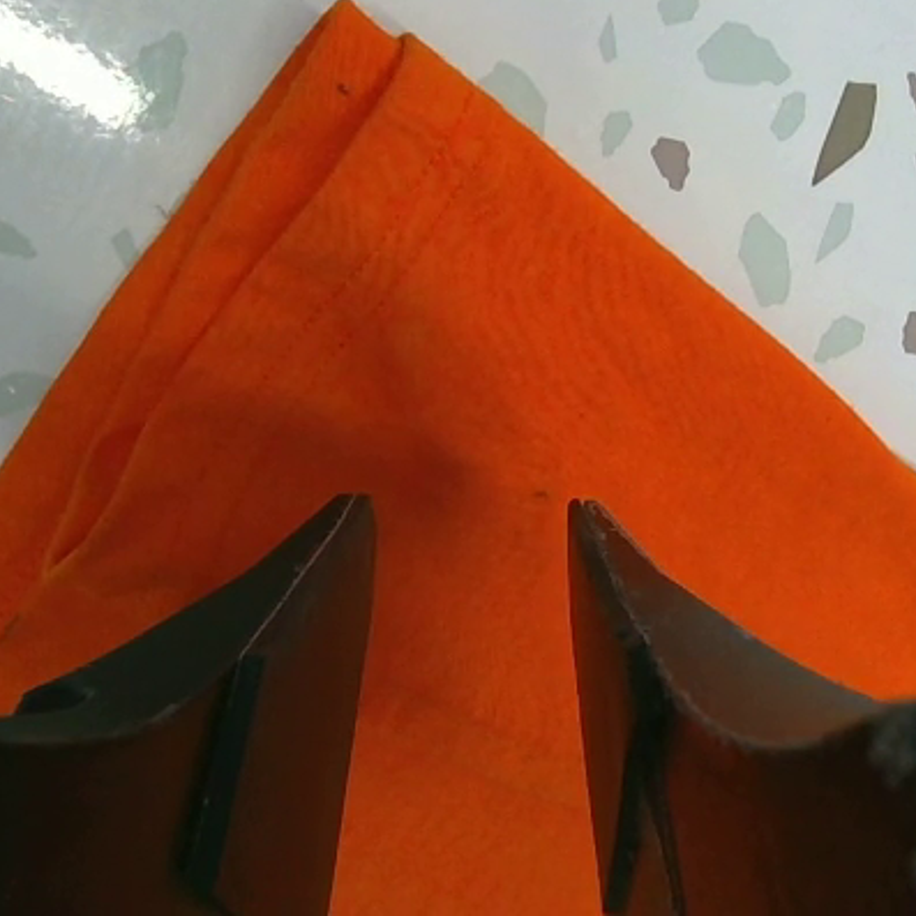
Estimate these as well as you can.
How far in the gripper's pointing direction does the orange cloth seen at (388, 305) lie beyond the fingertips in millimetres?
33
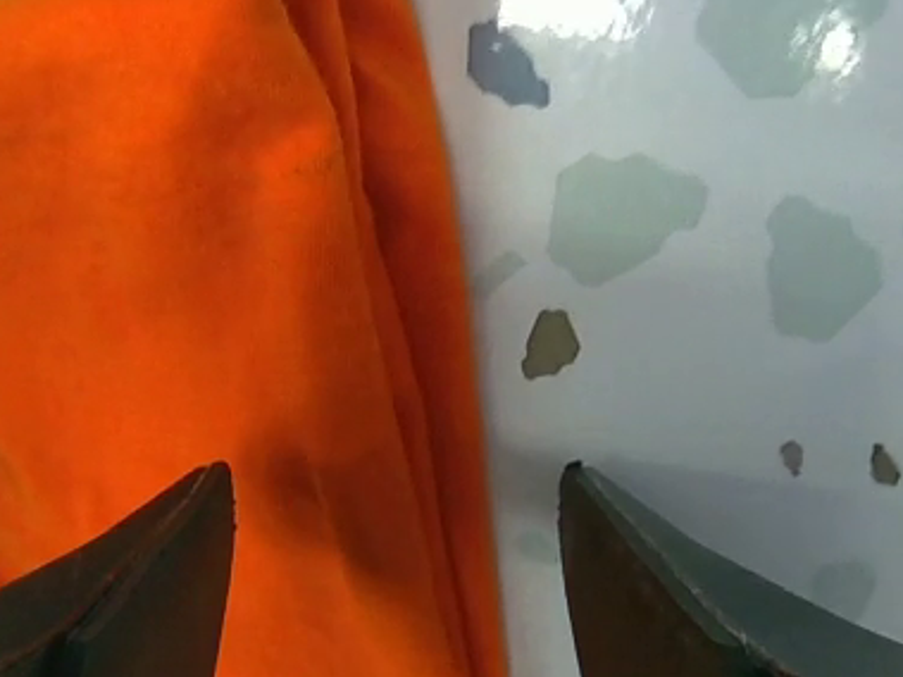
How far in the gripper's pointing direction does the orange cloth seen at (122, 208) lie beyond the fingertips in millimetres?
30
